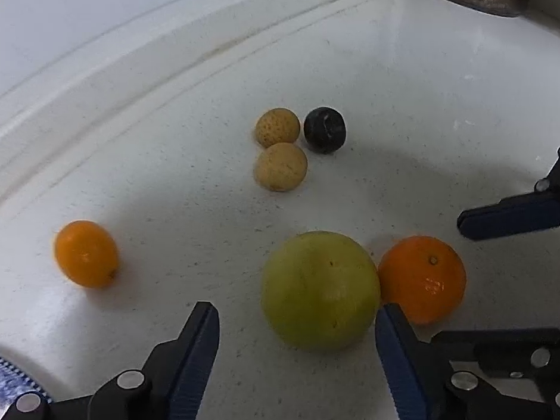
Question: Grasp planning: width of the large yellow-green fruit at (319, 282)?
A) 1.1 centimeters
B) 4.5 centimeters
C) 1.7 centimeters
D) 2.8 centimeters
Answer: B) 4.5 centimeters

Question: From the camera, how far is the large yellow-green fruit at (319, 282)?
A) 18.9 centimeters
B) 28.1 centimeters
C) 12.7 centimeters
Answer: C) 12.7 centimeters

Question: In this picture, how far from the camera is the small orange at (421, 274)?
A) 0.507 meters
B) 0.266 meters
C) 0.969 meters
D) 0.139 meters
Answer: D) 0.139 meters

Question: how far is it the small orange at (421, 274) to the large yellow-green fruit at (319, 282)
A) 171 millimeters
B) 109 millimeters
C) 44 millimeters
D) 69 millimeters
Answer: C) 44 millimeters

